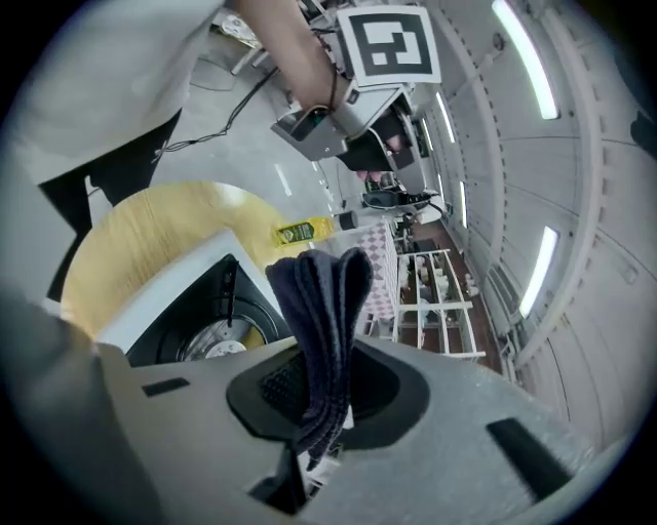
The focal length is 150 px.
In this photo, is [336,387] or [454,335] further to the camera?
[454,335]

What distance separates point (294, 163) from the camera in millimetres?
1559

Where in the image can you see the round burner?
[220,344]

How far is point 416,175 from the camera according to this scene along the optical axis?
0.487 ft

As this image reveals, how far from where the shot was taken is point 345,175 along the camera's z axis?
109.73 inches

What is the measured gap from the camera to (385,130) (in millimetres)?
118

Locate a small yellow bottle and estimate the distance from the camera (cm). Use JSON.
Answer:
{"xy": [303, 233], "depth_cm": 31.9}

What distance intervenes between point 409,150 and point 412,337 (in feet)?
11.669

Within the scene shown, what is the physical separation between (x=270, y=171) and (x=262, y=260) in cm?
130.7

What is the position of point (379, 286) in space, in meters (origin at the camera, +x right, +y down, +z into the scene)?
(0.367, 0.211, 1.107)

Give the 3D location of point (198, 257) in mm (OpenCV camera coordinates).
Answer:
(-170, 0, 166)

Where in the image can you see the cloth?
[323,307]

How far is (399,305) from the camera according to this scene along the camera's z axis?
3080mm

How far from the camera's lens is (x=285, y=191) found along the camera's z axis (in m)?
1.440

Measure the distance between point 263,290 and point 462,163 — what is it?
5444 mm

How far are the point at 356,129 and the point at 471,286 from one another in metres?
3.823

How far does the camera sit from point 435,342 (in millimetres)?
2438

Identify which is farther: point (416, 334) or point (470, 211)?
point (470, 211)

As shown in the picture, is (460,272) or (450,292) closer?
(450,292)

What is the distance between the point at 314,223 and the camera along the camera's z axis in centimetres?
30.2
